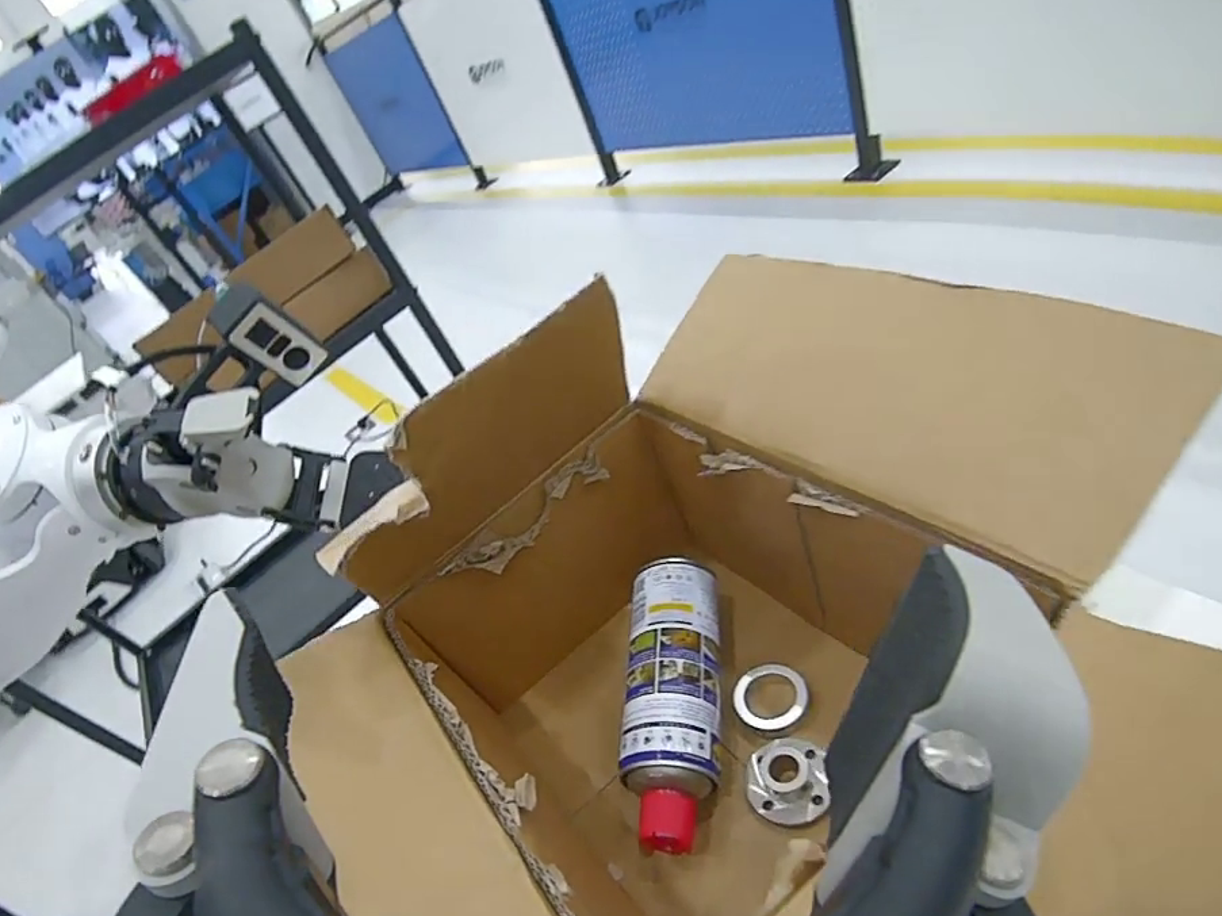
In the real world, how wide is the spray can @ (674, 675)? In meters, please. I'd estimate 0.064 meters.
